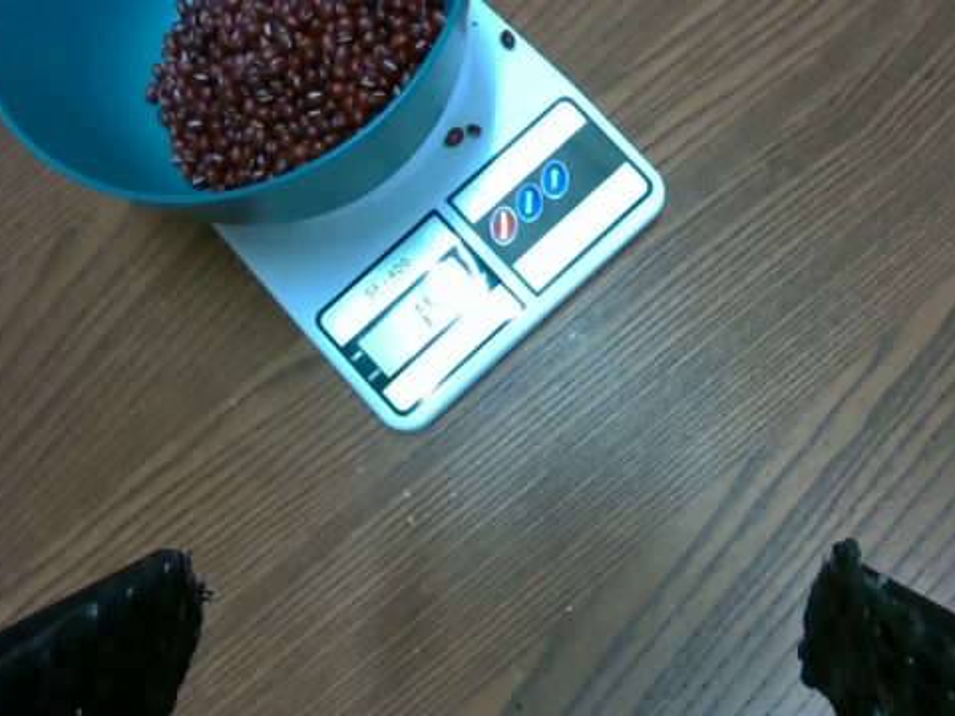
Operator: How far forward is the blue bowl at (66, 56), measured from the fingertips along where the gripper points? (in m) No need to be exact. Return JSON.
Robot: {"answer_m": 0.19}
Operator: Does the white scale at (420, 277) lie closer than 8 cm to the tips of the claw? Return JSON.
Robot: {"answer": false}
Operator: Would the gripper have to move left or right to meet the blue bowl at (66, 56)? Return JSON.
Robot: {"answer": "left"}
